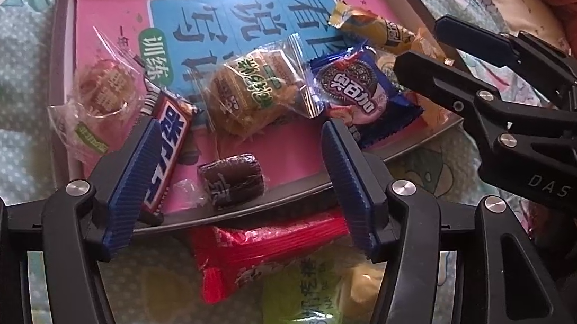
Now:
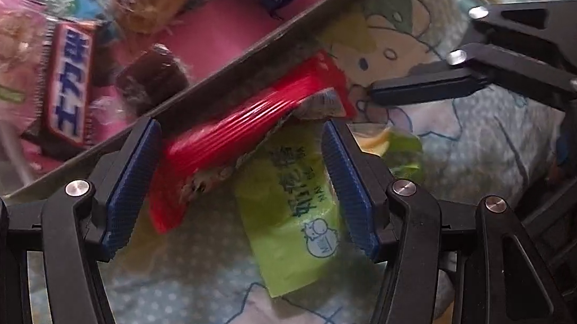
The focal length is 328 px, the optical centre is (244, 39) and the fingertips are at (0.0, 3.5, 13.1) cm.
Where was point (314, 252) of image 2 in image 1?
out of view
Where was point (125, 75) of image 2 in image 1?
[215, 171]
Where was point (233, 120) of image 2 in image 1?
[297, 236]
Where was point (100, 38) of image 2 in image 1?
[191, 122]
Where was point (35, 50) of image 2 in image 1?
[132, 113]
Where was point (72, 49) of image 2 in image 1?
[168, 126]
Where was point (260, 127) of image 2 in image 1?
[314, 244]
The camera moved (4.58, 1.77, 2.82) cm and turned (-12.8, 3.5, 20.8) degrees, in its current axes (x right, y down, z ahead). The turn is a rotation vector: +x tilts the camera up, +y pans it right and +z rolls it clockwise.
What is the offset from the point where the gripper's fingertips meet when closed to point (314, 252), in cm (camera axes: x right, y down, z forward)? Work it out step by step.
Match in image 1: out of view, so can't triangulate
Depth ≈ 11.7 cm
Right of the camera ≈ 3.0 cm
Down from the camera ≈ 9.2 cm
Offset = (right, down, depth) - fingertips = (3.0, 9.2, 11.7) - (0.0, 3.5, 13.1) = (3.0, 5.7, -1.4) cm
Between the fingers? no
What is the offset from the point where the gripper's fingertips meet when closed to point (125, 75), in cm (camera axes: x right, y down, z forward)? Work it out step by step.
Match in image 1: (215, 171)
Lens distortion: small
Without the rotation = (215, 171) rotated by (12.8, -3.5, -20.8) degrees = (231, 98)
Parallax in x = 231 - 125 = 106 px
Pixels from centre = 231 - 244 = -13 px
Depth = (focal length * move right - pixels from centre * move ahead) / parallax = (328 * 4.58 - (-13) * 2.82) / 106 = (1502.24 - (-36.66)) / 106 = 1538.9 / 106 = 14.5 cm
Right of the camera ≈ -5.6 cm
Down from the camera ≈ 1.7 cm
Offset = (right, down, depth) - fingertips = (-5.6, 1.7, 14.5) - (0.0, 3.5, 13.1) = (-5.6, -1.8, 1.4) cm
Between the fingers? no
